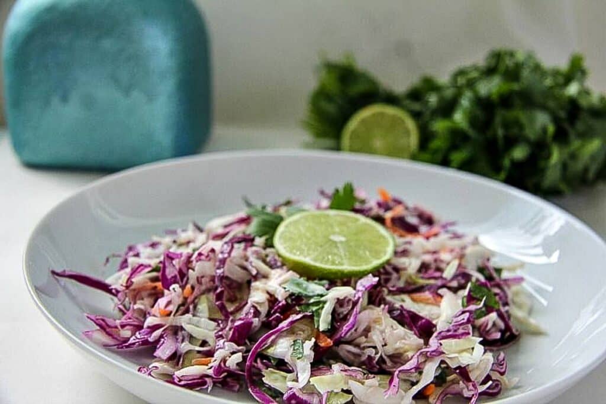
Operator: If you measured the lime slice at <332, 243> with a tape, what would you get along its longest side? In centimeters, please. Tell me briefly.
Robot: Around 5.0 cm long.
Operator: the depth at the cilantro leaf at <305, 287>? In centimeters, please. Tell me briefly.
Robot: The cilantro leaf at <305, 287> sits about 49.9 cm away.
